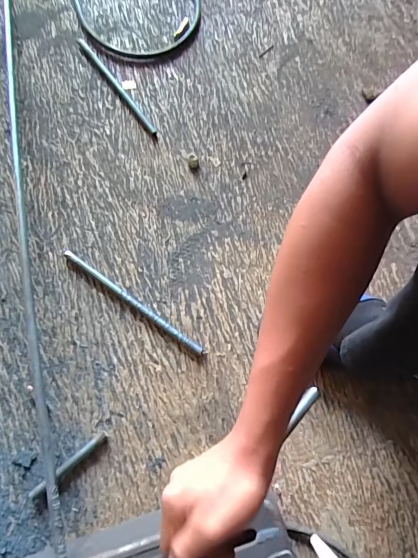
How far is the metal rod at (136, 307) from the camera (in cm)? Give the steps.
Edges: (64, 251), (204, 355)
Actual size: about 25.4 cm
Size in pixels = sqrt((204 - 64)^2 + (355 - 251)^2) = 174 px
Focal length: about 380 px
Depth = focal length * actual size / size in pixels = 380 * 25.4 / 174 = 55.5 cm
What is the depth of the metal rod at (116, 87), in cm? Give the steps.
Edges: (77, 38), (156, 135)
Actual size: about 22.0 cm
Size in pixels = sqrt((156 - 77)^2 + (135 - 38)^2) = 125 px
Depth = focal length * actual size / size in pixels = 380 * 22.0 / 125 = 66.9 cm
